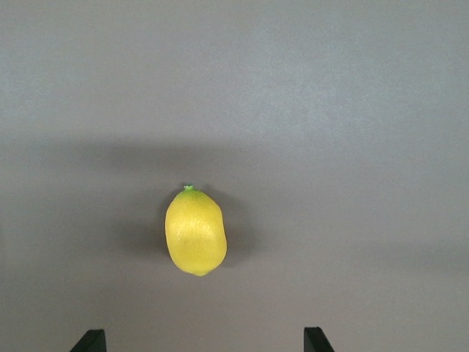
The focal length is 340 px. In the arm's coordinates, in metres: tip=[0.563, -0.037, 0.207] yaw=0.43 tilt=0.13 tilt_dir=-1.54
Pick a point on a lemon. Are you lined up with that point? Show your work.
Lemon: at (194, 225)
Going straight down, the gripper lands at: (224, 226)
Error right in the image ≈ -0.028 m
Error up in the image ≈ 0.006 m
Image right, in the arm's axes = (cos(yaw), sin(yaw)) = (cos(0.43), sin(0.43)) = (0.909, 0.417)
Image up, in the arm's axes = (-sin(yaw), cos(yaw)) = (-0.417, 0.909)
Move = error right × image right + error up × image up = -0.028 × (0.909, 0.417) + 0.006 × (-0.417, 0.909) = (-0.028, -0.006) m
Target = tip + move = (0.563, -0.037) + (-0.028, -0.006) = (0.535, -0.043) m
Length of the move = √((-0.028)² + (-0.006)²) = 0.029 m
Lined up (within 0.02 m)? 0.029 ≥ 0.02, so no
